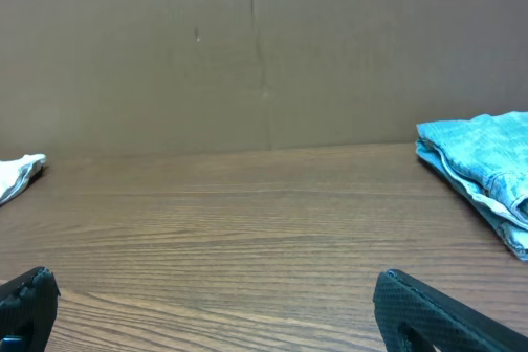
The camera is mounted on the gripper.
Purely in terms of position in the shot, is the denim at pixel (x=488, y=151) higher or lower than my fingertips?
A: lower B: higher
B: higher
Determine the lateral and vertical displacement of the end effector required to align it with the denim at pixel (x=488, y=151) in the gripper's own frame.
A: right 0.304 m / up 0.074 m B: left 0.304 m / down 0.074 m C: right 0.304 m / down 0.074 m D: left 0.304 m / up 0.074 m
C: right 0.304 m / down 0.074 m
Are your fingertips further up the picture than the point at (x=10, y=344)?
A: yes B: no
A: yes
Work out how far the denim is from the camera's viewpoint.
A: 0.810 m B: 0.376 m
B: 0.376 m
